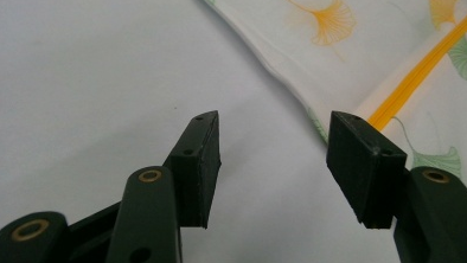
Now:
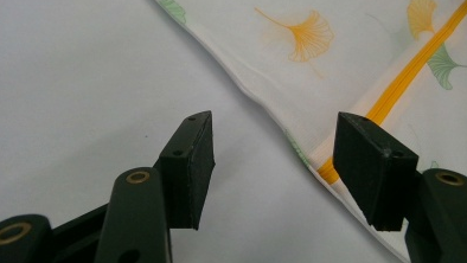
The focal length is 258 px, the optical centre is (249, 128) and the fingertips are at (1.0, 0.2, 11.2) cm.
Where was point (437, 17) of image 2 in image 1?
[460, 8]
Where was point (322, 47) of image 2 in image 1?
[345, 33]
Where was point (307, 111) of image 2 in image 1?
[329, 92]
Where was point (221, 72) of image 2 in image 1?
[246, 52]
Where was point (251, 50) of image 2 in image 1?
[276, 31]
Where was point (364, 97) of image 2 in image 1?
[385, 83]
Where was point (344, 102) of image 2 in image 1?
[365, 86]
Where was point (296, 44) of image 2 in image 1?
[319, 28]
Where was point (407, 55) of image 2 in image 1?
[427, 44]
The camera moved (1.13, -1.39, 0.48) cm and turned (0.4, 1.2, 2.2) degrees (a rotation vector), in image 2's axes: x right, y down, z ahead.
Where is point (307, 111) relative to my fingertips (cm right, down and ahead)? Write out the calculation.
Same point in image 1: (329, 92)
Lens distortion: small
Corrected for the turn = (329, 92) rotated by (-0.4, -1.2, -2.2) degrees = (322, 91)
Disparity in y = 91 - 111 = -20 px
Pixels from centre = 91 - 128 = -37 px
Depth = (focal length * move down - pixels from centre * move ahead) / disparity = (258 * (-1.39) - (-37) * 0.48) / (-20) = (-358.62 - (-17.76)) / (-20) = -340.86 / (-20) = 17.0 cm
Right of the camera = (x - centre x) * depth / focal length = (307 - 249) * 17.0 / 258 = 3.8 cm
Down from the camera = (y - centre y) * depth / focal length = (111 - 128) * 17.0 / 258 = -1.1 cm
Offset = (right, down, depth) - fingertips = (3.8, -1.1, 17.0) - (1.0, 0.2, 11.2) = (2.8, -1.3, 5.8) cm
Between the fingers? no
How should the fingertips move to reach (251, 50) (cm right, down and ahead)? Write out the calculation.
Same point in image 1: (276, 31)
Lens distortion: small
Corrected for the turn = (276, 31) rotated by (-0.4, -1.2, -2.2) degrees = (267, 32)
Disparity in y = 32 - 50 = -18 px
Pixels from centre = 32 - 128 = -96 px
Depth = (focal length * move down - pixels from centre * move ahead) / disparity = (258 * (-1.39) - (-96) * 0.48) / (-18) = (-358.62 - (-46.08)) / (-18) = -312.54 / (-18) = 17.4 cm
Right of the camera = (x - centre x) * depth / focal length = (251 - 249) * 17.4 / 258 = 0.1 cm
Down from the camera = (y - centre y) * depth / focal length = (50 - 128) * 17.4 / 258 = -5.3 cm
Offset = (right, down, depth) - fingertips = (0.1, -5.3, 17.4) - (1.0, 0.2, 11.2) = (-0.9, -5.5, 6.2) cm
Between the fingers? no
